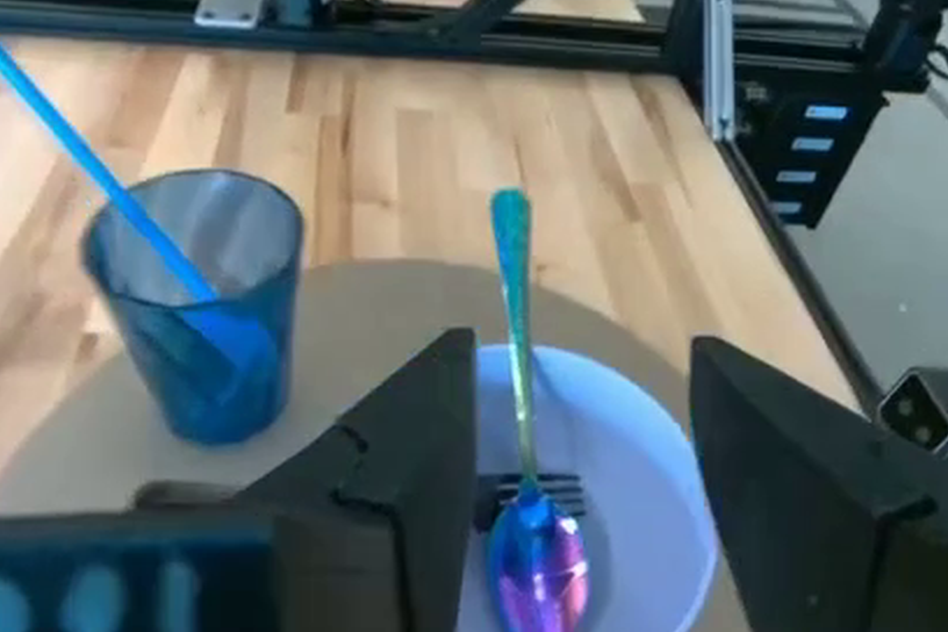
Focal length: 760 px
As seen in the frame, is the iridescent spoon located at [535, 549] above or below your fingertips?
below
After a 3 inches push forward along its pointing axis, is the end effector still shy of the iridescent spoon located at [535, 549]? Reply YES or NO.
YES
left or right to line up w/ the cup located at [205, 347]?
left
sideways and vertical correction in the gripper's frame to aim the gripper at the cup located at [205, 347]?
14.4 centimetres left, then 9.6 centimetres down
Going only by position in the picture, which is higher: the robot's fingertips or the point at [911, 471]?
the robot's fingertips
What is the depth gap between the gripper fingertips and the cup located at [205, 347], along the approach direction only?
18.2 centimetres
